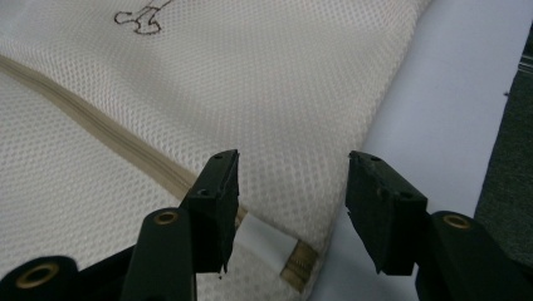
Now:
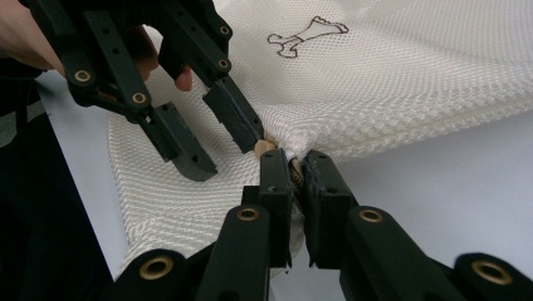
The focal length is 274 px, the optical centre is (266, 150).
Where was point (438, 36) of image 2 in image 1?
out of view
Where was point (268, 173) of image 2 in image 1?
on the gripper
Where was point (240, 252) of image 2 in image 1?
on the gripper
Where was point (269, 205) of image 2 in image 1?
on the gripper
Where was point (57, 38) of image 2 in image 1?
out of view
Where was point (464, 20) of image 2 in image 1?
out of view
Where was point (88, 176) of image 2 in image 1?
out of view
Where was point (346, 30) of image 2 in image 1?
out of view
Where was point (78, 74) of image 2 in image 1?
out of view
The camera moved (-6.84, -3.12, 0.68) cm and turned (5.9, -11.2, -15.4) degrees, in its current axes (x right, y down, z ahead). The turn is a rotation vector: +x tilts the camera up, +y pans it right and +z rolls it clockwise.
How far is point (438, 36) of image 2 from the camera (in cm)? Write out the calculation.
In image 1: out of view, so can't triangulate
Estimated depth ≈ 20.9 cm
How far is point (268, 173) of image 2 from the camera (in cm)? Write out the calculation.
In image 1: it moves with the camera, so can't triangulate
Estimated depth ≈ 8.3 cm
